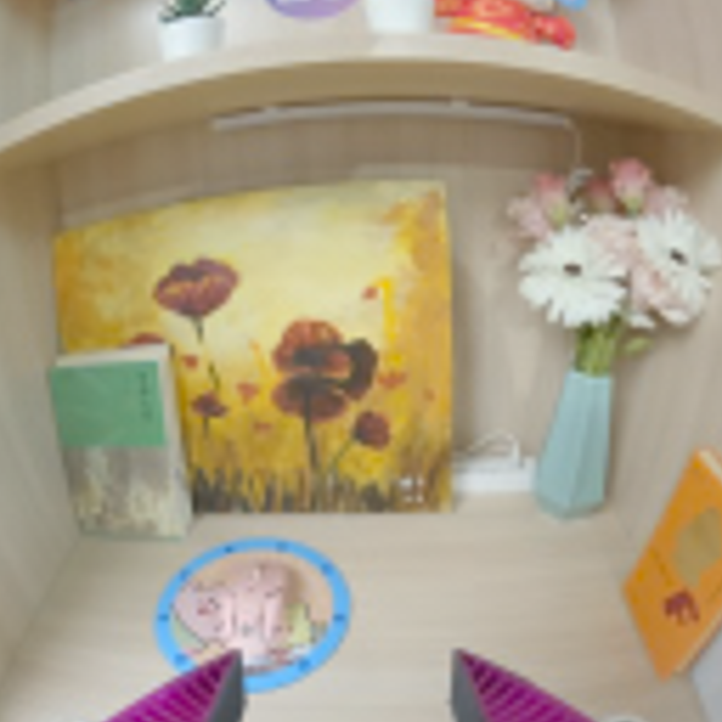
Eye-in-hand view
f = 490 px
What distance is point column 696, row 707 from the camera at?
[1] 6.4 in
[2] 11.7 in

2

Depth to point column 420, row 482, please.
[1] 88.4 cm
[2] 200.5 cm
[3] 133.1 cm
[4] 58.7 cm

4

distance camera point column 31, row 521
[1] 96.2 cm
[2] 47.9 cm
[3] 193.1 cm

2

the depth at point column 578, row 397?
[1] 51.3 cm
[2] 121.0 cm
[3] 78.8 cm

1

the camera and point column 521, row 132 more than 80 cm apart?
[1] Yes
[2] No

2

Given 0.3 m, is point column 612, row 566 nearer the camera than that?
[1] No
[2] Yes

1

